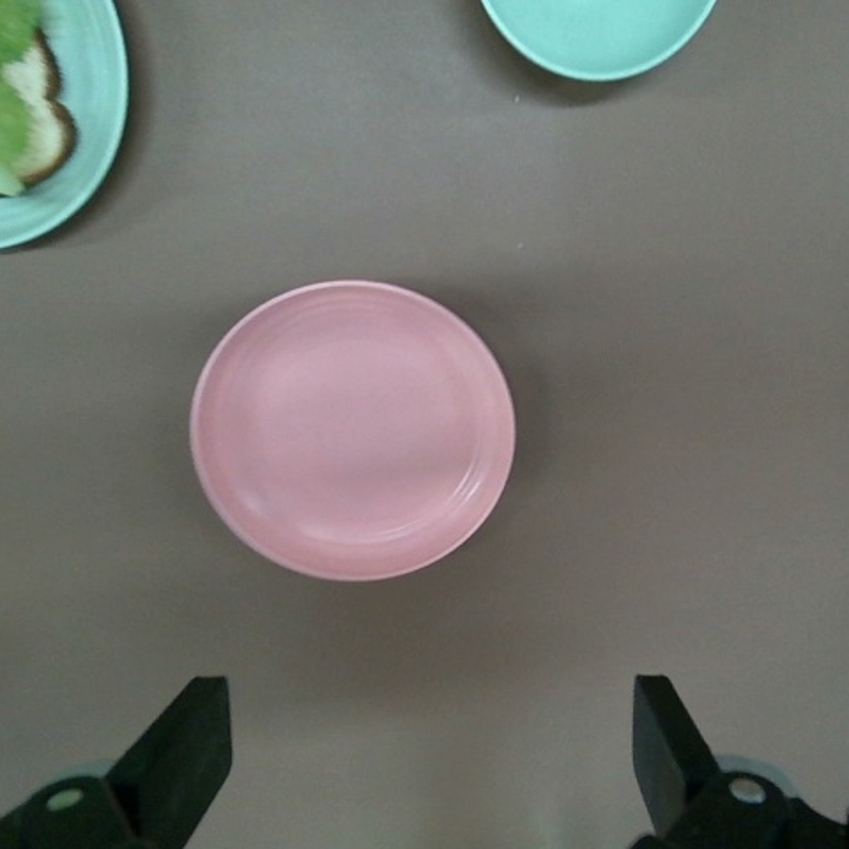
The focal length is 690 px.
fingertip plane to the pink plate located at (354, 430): 28.8 centimetres.
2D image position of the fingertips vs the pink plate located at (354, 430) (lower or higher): Lower.
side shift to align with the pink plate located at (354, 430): Left: 6.9 centimetres.
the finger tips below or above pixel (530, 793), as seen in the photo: Above.
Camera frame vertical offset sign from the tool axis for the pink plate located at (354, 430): Up.
